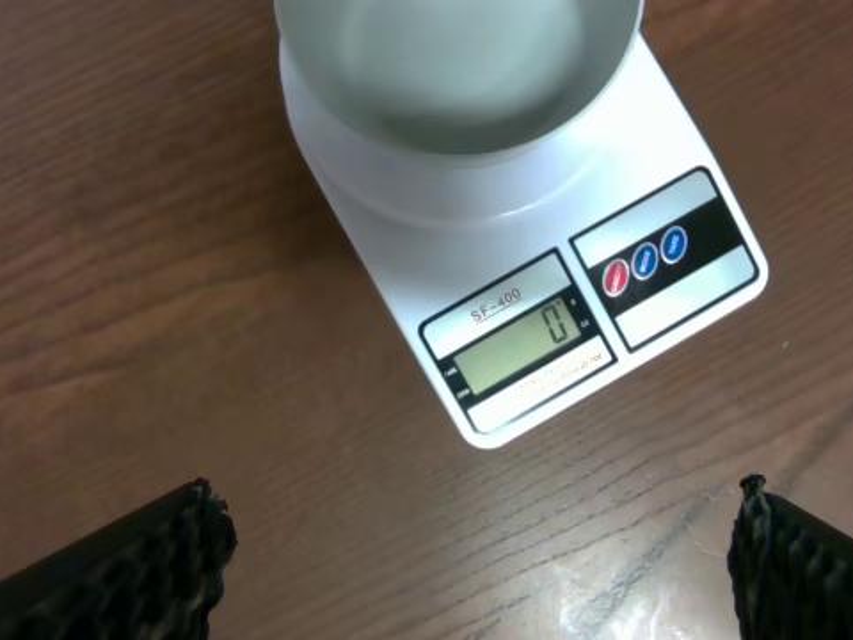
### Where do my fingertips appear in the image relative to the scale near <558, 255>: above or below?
below

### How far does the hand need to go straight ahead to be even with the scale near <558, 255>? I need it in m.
0.160 m

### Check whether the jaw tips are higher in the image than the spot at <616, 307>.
no

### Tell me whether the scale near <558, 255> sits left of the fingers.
no

